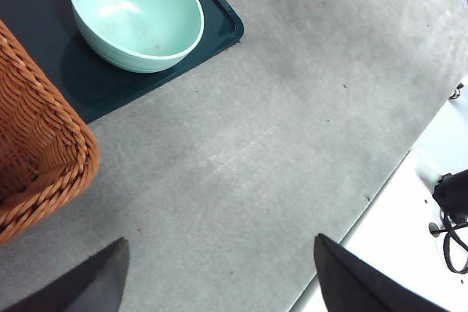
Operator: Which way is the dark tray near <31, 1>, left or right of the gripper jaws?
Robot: left
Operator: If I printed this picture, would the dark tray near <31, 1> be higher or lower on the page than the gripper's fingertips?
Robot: higher
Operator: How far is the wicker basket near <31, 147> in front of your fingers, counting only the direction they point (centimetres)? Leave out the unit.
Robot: 15.5
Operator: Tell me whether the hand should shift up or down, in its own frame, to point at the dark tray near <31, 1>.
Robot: up
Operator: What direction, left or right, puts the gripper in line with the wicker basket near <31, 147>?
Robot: left
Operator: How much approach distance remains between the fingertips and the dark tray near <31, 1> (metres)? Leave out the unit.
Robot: 0.264
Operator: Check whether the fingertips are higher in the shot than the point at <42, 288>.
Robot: yes
